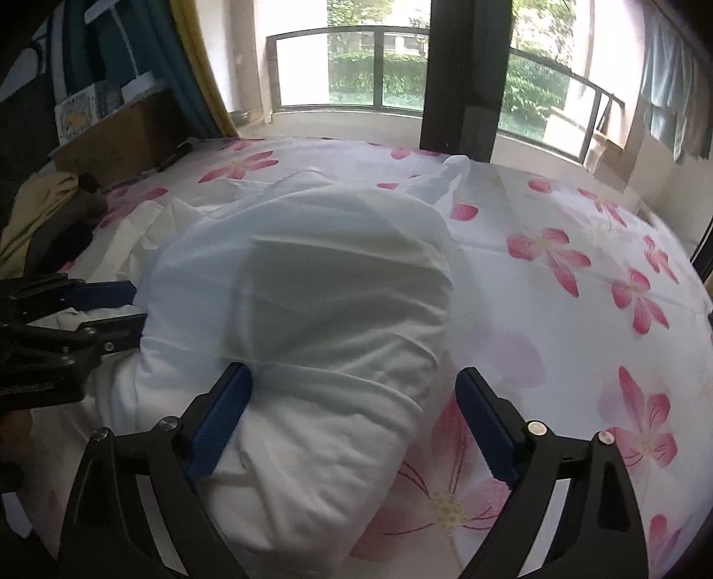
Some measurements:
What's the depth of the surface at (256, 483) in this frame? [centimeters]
8.4 cm

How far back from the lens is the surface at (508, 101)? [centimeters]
121.1 cm

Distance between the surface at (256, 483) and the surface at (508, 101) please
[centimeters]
199.2 cm

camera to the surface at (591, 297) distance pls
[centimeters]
16.6 cm

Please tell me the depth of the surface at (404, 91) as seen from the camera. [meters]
1.383 m

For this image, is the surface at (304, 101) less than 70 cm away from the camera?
no

